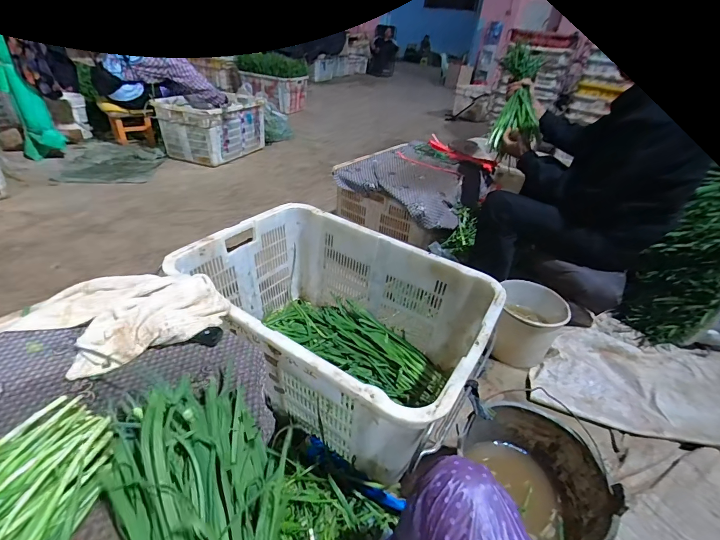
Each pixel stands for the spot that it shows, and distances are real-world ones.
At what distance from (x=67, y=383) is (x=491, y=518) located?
57.5 cm

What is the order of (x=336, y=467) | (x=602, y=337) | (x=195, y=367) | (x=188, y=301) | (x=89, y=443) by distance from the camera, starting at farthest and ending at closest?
(x=602, y=337), (x=336, y=467), (x=188, y=301), (x=195, y=367), (x=89, y=443)

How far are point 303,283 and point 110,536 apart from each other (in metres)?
0.919

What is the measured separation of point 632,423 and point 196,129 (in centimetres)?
264.2

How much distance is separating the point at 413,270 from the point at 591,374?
722mm

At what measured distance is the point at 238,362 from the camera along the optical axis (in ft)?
1.870

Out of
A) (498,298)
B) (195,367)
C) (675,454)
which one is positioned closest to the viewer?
(195,367)

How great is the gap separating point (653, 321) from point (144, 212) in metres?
2.317

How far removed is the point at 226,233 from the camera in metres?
0.948

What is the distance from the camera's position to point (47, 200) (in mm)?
1858

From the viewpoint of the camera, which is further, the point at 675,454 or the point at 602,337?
the point at 602,337

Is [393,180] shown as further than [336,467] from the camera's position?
Yes

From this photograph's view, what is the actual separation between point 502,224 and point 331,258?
1.853 ft

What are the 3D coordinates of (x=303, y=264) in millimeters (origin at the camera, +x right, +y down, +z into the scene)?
(-195, -18, 1220)

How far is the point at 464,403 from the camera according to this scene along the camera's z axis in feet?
2.318

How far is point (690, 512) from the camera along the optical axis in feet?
2.740

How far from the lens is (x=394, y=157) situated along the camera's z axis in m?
1.685

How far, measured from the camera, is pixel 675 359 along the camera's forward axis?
1.315 m

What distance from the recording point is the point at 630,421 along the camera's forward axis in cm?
103.5

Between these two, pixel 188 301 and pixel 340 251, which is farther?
pixel 340 251

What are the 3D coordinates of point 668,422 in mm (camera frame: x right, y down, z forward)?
(915, 453, 1047)

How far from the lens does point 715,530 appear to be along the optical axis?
32.07 inches

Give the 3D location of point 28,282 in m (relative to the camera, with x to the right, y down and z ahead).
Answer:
(-1.201, 0.046, 1.277)
